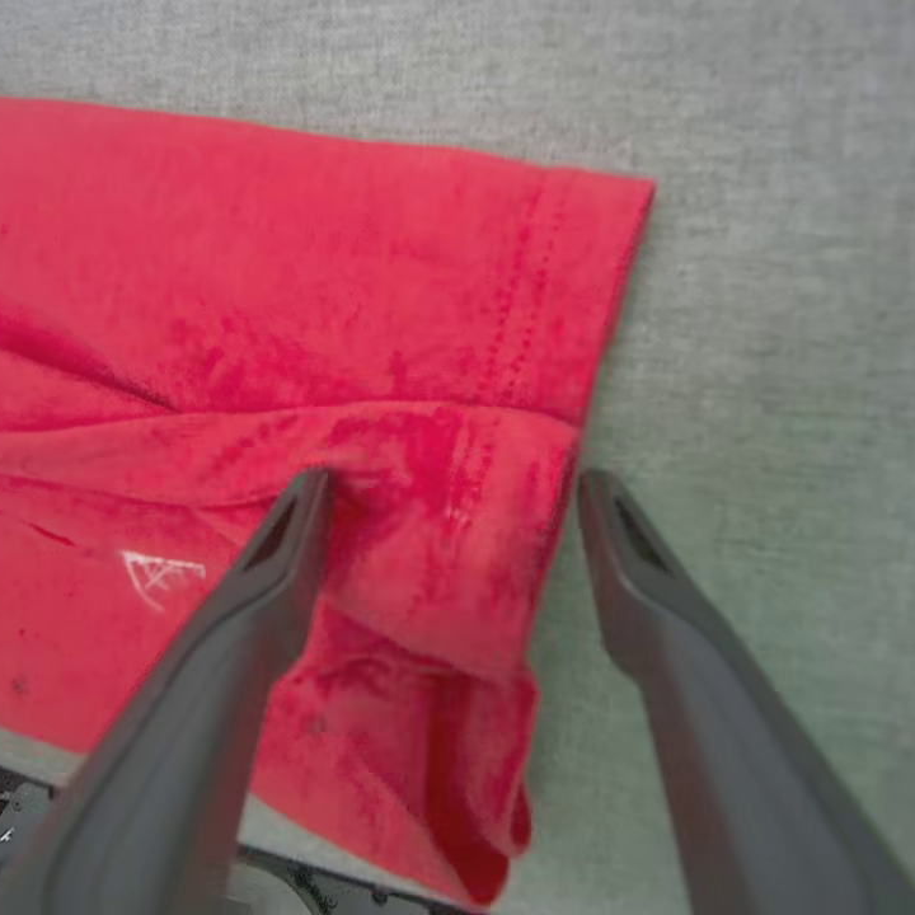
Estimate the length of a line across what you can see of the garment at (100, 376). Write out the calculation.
Actual size ≈ 14.6 cm
Endpoints: (32, 738), (150, 112)
Size in the image = √((150 - 32)² + (738 - 112)²) = 637 px
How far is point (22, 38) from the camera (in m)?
0.14
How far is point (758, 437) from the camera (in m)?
0.10
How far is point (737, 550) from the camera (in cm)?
10.4
